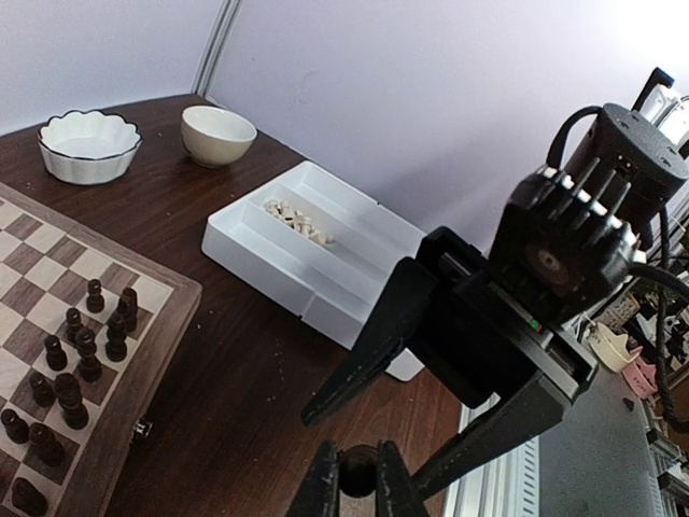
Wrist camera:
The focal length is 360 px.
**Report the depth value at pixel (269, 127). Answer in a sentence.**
That's 74.3cm.

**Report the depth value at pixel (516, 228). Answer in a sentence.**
That's 10.5cm.

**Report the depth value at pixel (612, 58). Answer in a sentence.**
That's 45.8cm.

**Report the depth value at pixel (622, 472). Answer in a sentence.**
That's 41.0cm.

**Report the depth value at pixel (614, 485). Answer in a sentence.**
That's 38.1cm.

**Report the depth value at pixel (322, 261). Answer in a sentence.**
That's 42.8cm.

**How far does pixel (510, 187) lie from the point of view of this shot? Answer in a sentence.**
The depth is 63.4cm.

